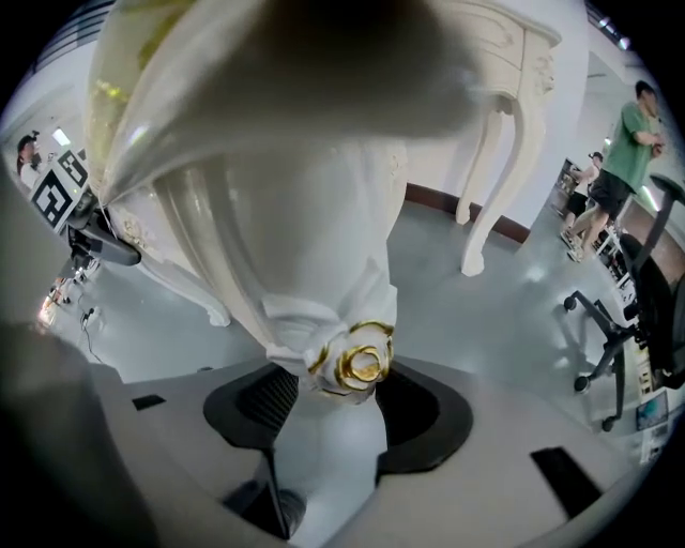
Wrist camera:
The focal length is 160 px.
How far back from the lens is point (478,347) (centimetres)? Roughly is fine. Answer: 34
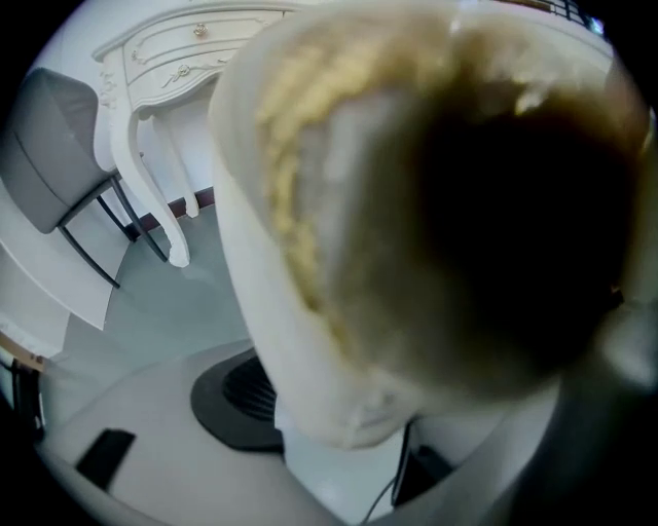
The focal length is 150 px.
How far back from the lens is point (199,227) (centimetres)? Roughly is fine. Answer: 59
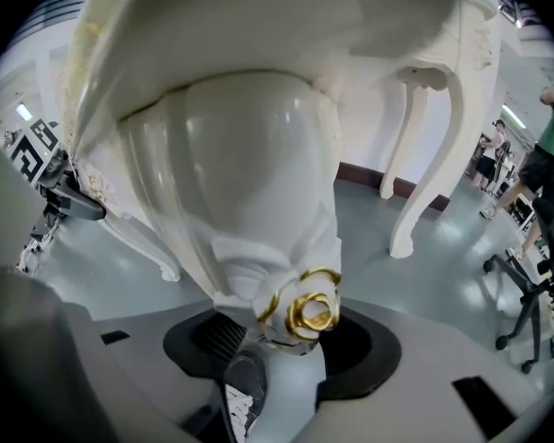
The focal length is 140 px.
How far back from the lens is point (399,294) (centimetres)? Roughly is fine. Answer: 31
